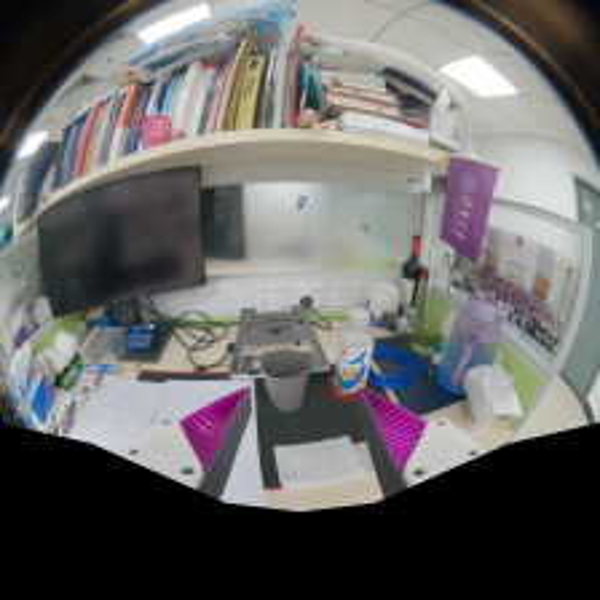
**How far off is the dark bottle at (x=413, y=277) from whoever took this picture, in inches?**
25.2 in.

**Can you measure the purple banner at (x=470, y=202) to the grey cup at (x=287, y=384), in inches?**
18.0 in.

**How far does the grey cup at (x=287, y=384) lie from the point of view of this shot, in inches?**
14.1 in.

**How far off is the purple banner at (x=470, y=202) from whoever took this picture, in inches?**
12.3 in.

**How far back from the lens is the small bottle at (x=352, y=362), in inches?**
15.7 in.

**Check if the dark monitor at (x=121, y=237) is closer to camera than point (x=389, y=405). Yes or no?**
No.

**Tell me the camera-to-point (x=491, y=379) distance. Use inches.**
12.1 in.

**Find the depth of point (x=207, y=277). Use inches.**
25.8 in.

